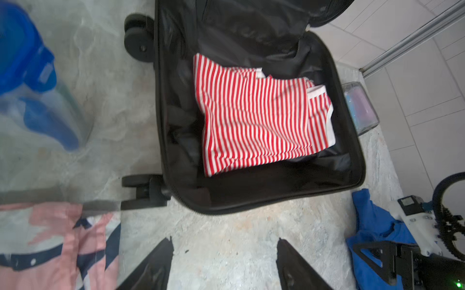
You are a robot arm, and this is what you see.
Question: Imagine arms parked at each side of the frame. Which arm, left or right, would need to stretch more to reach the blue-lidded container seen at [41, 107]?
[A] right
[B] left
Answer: [A]

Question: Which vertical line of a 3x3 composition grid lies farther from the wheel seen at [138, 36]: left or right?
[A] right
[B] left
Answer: [A]

